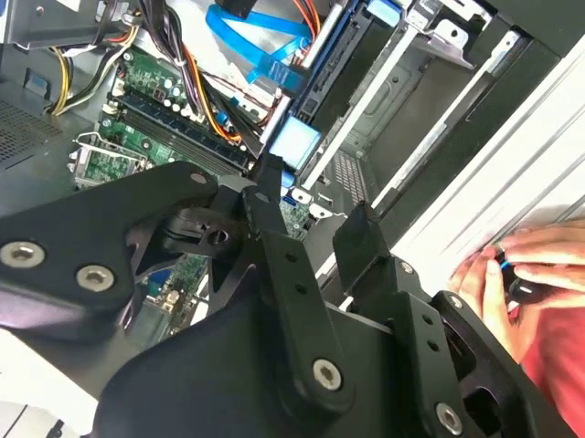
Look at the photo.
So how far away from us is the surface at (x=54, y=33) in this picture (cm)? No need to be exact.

Estimated at 23 cm.

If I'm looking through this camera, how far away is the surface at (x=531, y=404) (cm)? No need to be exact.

About 8 cm from the camera.

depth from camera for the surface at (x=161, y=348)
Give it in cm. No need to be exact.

Approximately 6 cm.

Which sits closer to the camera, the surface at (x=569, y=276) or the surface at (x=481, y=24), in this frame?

The surface at (x=481, y=24) is nearer the lens.

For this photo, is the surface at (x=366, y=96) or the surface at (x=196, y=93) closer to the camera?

Closer: the surface at (x=366, y=96)

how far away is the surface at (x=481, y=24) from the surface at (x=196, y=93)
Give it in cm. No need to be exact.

Just about 21 cm.

